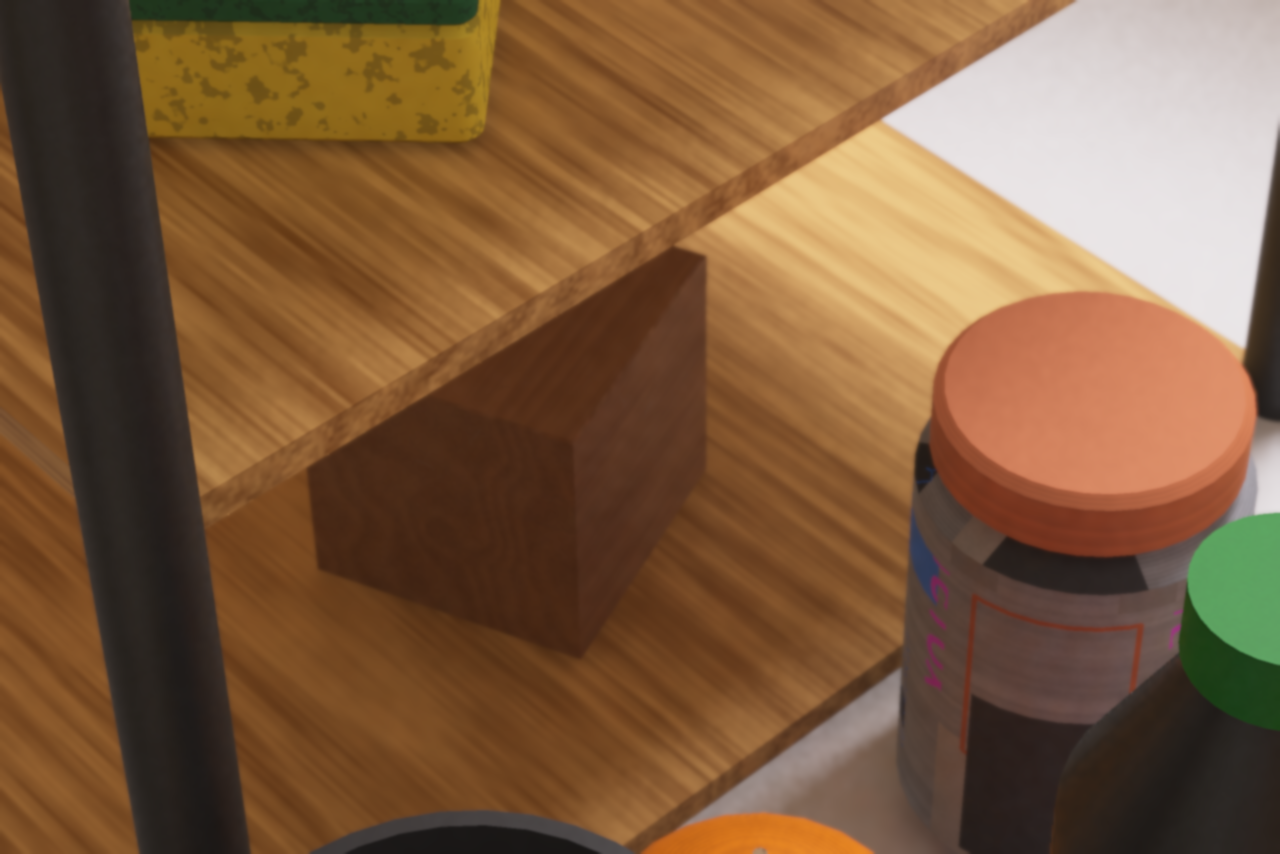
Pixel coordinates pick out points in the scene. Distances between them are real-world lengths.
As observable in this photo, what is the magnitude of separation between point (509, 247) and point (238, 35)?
5.6 centimetres

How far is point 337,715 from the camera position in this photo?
0.657 metres

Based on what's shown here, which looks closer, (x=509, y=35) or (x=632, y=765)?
(x=509, y=35)

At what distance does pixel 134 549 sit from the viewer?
47.7 centimetres

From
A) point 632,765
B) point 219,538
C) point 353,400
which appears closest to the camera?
point 353,400

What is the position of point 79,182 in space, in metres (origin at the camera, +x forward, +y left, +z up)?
(0.431, 0.072, 0.032)

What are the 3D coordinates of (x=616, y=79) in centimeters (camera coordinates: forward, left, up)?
(56.4, 0.4, 5.9)

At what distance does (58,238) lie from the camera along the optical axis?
17.24 inches

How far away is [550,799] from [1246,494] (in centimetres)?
14.8

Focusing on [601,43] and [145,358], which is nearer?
[145,358]

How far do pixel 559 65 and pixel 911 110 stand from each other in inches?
9.95

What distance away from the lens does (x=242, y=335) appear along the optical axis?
20.39 inches

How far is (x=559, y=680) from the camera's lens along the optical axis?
0.663 meters

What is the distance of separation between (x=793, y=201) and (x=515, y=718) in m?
0.170

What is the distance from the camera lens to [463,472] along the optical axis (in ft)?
2.117

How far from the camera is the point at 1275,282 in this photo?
70.1 cm

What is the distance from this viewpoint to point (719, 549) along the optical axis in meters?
0.690
